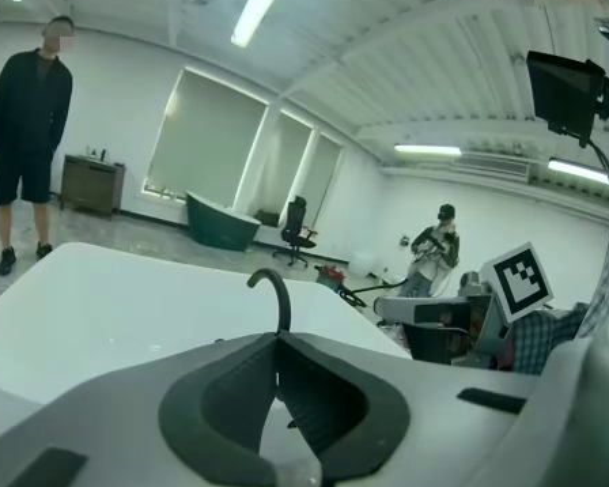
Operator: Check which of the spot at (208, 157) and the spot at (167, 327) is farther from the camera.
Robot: spot at (208, 157)
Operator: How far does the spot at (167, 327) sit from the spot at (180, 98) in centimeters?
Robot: 347
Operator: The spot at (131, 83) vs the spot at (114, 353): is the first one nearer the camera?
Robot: Nope.
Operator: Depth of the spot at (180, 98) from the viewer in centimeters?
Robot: 246
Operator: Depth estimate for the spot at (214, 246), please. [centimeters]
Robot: 295
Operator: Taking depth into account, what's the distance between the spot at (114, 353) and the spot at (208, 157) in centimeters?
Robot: 330
